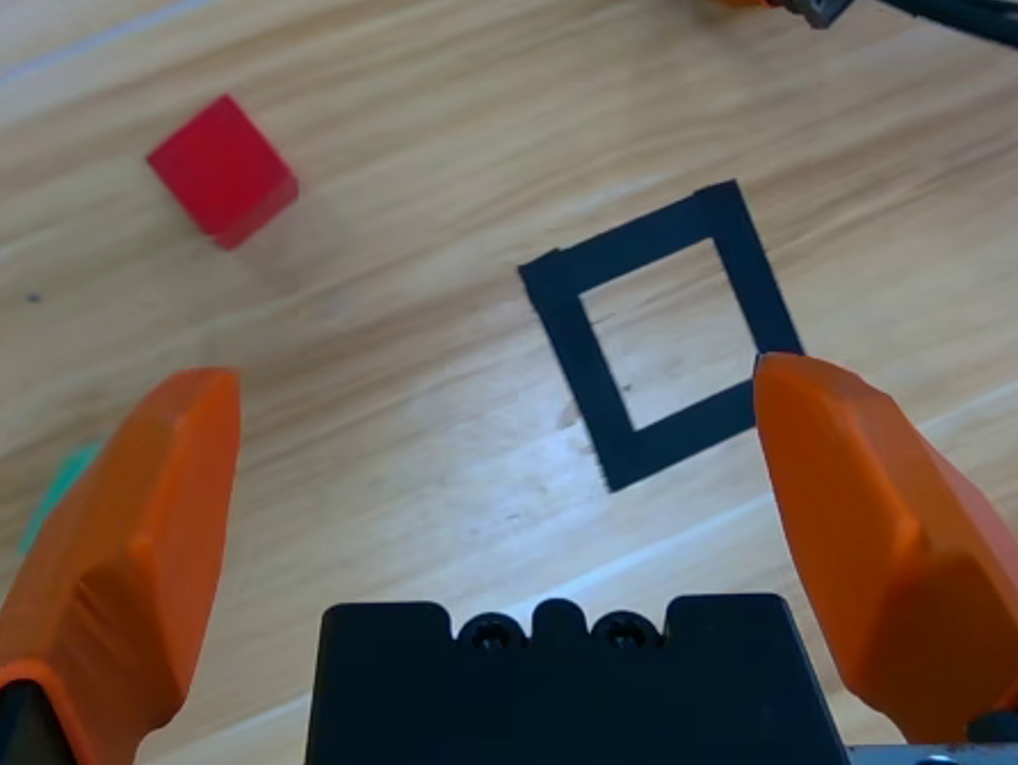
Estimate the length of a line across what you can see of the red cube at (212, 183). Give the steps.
Actual span ~ 3.9 cm
Edges: (183, 207), (267, 140)
Span in the image = sqrt((267 - 183)**2 + (207 - 140)**2) = 107 px
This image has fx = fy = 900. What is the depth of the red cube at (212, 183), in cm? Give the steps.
Depth = focal length * actual span / span in the image = 900 * 3.9 / 107 = 32.8 cm
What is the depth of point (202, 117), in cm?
33.1
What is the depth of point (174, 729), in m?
0.367
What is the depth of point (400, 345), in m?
0.375
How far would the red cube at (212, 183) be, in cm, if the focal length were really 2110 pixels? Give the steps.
Depth = focal length * actual span / span in the image = 2110 * 3.9 / 107 = 76.9 cm
